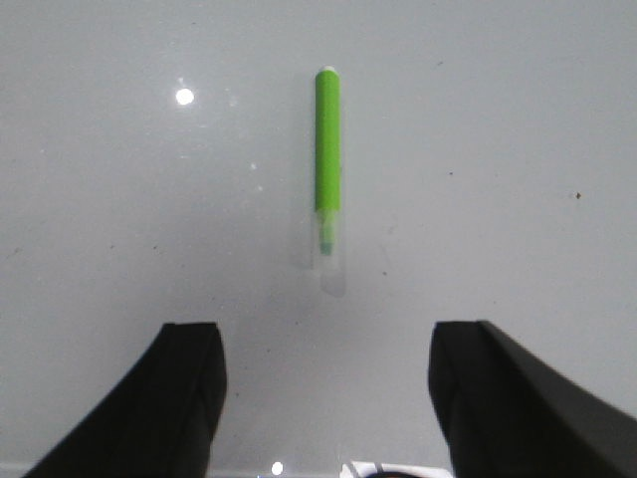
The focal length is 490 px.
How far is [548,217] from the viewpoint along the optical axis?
310 millimetres

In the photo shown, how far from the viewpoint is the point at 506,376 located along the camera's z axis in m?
0.091

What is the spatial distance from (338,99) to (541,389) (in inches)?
10.52

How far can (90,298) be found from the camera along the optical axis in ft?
0.957

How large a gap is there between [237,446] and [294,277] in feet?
0.323

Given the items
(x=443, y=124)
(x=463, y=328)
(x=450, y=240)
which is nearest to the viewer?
(x=463, y=328)

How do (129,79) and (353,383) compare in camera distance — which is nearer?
(353,383)

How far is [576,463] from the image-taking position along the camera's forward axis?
0.070m

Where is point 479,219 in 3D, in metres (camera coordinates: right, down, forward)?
(0.103, -0.005, 0.309)

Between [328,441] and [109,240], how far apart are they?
0.175 meters

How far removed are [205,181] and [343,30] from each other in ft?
0.475

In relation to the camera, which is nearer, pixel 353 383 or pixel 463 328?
pixel 463 328

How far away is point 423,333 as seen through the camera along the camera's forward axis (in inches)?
11.41

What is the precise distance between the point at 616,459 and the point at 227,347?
0.789ft

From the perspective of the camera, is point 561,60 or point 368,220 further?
point 561,60

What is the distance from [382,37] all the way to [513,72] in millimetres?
92

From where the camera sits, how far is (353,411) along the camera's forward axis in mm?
277

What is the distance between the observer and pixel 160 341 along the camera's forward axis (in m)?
0.103

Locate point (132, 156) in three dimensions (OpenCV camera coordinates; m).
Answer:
(-0.117, -0.045, 0.316)

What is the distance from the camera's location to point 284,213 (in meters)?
0.308

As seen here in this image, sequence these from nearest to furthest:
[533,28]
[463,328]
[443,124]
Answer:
[463,328]
[443,124]
[533,28]

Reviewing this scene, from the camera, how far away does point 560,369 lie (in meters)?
0.285

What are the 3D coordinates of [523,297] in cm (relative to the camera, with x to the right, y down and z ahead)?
(12.5, 4.2, 29.6)
